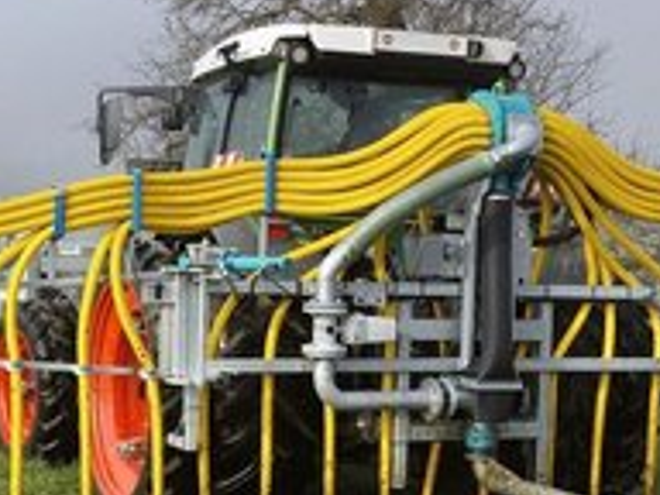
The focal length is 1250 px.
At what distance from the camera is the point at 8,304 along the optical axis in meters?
4.85

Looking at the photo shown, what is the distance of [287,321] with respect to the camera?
18.7 feet

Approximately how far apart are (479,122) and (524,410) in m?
1.47

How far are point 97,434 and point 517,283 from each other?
2356 millimetres

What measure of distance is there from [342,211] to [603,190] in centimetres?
133

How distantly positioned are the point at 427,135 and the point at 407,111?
1354 millimetres

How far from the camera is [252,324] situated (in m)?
5.53

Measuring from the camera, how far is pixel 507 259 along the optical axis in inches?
216

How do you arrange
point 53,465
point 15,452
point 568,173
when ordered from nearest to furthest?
point 15,452 < point 568,173 < point 53,465

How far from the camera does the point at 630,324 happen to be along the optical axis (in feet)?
21.7

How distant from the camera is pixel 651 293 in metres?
6.13

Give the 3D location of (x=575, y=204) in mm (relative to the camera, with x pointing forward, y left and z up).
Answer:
(5878, -1109, 189)

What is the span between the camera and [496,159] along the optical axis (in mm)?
5273

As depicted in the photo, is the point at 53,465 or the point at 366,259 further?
the point at 53,465

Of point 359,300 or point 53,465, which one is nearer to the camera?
point 359,300

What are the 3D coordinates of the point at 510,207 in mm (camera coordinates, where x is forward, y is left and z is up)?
(5501, -764, 164)

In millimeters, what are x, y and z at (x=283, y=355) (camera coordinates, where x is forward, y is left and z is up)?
(5775, 218, -501)

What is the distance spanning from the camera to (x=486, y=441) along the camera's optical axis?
5543 millimetres

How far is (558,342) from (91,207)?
8.59 ft

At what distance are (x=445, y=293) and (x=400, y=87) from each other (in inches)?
56.5

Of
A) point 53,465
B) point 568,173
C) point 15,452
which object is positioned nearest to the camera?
point 15,452

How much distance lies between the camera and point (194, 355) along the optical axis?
515 centimetres
